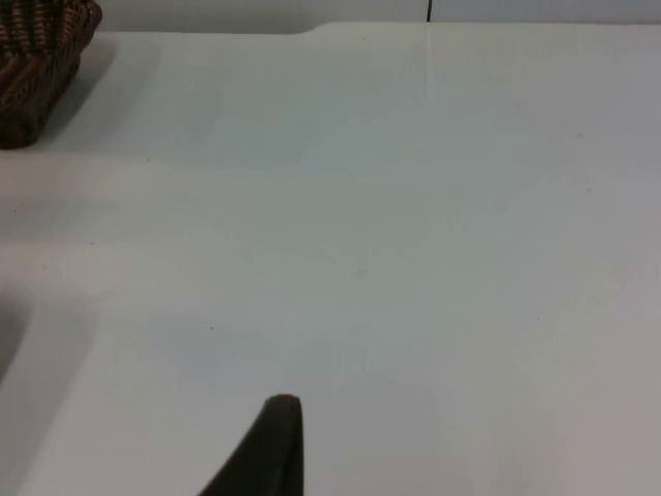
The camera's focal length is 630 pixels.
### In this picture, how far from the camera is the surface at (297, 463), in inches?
3.8in

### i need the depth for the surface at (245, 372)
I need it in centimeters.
43.6cm

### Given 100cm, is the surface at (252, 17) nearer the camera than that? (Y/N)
Y

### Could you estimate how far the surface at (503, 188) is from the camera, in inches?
21.7in

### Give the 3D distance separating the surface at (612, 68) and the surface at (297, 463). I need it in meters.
0.686m

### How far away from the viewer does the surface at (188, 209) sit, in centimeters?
54.1cm

